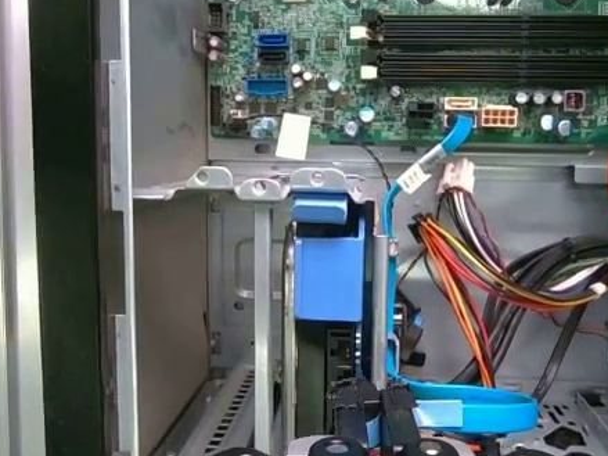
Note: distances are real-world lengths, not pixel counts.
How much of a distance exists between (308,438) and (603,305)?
26.4cm

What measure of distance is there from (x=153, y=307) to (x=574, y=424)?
0.237m

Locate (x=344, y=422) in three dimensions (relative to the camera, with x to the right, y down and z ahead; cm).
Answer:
(1.0, 5.0, 14.4)

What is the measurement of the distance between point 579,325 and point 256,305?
23.0 centimetres

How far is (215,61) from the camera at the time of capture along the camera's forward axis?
0.312 m

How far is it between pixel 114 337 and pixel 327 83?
0.621ft

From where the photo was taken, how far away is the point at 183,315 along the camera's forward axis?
29.9 centimetres

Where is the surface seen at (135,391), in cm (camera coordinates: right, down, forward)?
(-5.4, 5.2, 18.2)

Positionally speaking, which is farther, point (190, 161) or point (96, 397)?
point (190, 161)

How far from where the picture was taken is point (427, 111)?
0.964 feet

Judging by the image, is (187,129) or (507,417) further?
(187,129)

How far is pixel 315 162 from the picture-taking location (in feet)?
1.064

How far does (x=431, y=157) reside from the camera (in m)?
0.259

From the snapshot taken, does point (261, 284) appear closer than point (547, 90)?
Yes

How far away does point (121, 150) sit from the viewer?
17.1 centimetres

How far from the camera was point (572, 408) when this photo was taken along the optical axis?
12.70 inches

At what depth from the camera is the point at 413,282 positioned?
33.7 centimetres

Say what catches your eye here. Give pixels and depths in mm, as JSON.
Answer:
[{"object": "blue-framed grey metal disk", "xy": [333, 276], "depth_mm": 178}, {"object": "green motherboard", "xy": [443, 0], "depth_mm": 297}]
